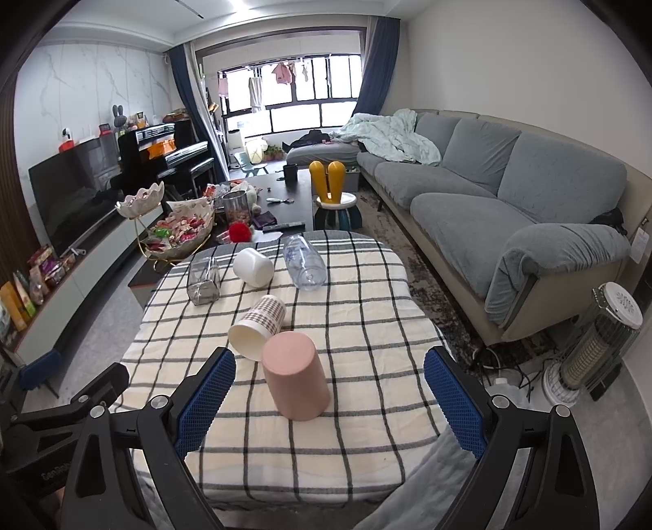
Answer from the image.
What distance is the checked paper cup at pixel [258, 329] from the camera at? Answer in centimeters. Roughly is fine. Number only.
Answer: 33
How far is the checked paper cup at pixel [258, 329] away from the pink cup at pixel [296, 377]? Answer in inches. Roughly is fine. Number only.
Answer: 5
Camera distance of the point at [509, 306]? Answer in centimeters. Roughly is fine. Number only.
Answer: 57
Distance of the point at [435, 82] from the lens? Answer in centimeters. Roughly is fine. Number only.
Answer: 198
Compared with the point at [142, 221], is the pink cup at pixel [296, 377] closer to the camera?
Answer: yes
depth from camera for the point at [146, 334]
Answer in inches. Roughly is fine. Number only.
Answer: 16
